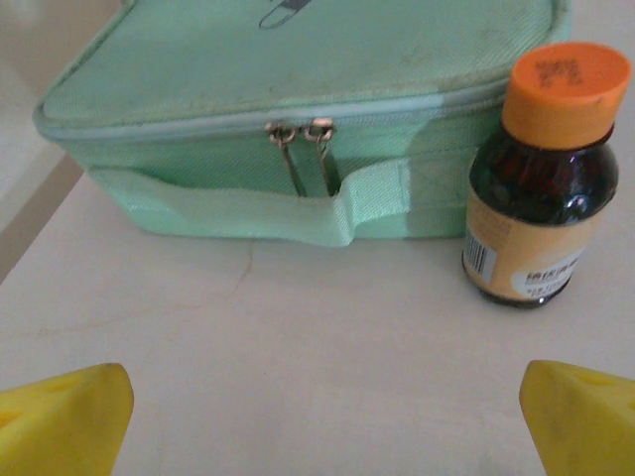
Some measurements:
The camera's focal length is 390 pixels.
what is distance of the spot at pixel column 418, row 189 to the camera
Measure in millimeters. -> 159 mm
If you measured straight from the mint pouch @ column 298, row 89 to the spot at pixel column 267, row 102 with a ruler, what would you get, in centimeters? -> 1.3 cm
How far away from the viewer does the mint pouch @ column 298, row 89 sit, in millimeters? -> 153 mm
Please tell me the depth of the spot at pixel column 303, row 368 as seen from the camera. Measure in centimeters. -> 17.7 cm
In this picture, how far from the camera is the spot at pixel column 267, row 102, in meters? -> 0.152 m
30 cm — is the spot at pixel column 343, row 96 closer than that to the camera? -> yes
